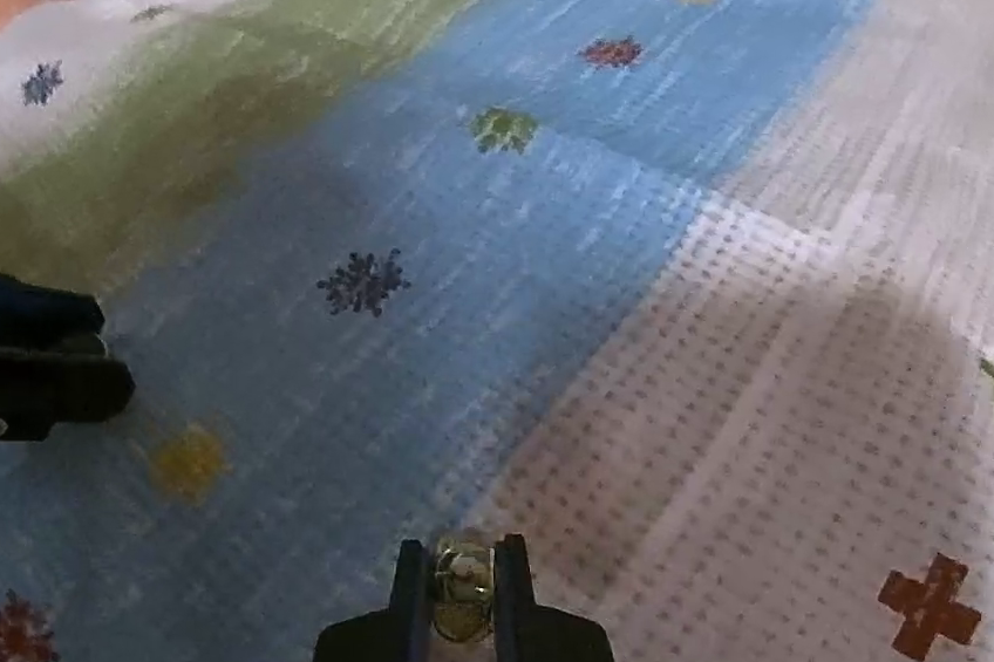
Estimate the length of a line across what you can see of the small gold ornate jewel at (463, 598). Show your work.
Physical size ≈ 1.8 cm
Opposite edges: (463, 540), (463, 643)
Size in pixels = 643 - 540 = 103 px
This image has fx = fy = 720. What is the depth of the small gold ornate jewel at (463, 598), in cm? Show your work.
Distance = focal length · physical size / size in pixels = 720 · 1.8 / 103 = 12.6 cm
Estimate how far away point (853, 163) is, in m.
0.17
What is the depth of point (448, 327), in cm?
15.7
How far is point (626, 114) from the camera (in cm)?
18.7
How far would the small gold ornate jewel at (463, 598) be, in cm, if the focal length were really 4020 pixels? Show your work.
Distance = focal length · physical size / size in pixels = 4020 · 1.8 / 103 = 70.3 cm
